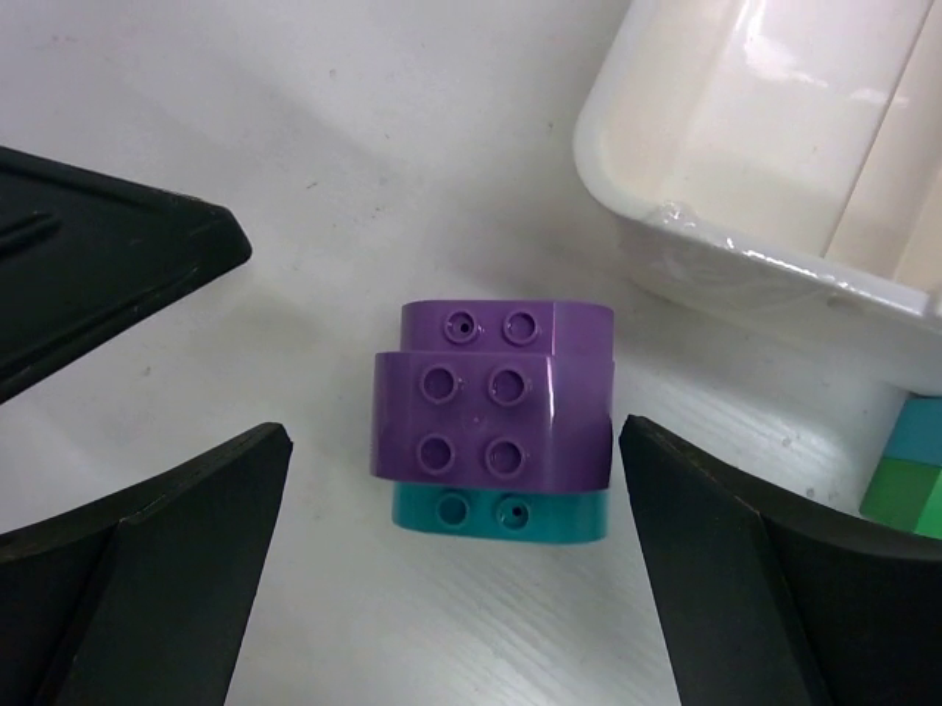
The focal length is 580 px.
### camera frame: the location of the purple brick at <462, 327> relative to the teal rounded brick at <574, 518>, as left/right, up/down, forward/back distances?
Left by 2.9 centimetres; up by 4.9 centimetres; forward by 0.7 centimetres

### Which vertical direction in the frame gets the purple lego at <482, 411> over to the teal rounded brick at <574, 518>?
Down

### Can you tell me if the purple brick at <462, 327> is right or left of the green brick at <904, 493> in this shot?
Left

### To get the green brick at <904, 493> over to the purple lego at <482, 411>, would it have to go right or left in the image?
Left

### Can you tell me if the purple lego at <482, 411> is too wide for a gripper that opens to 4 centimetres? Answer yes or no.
Yes

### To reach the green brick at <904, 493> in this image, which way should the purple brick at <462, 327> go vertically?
Down

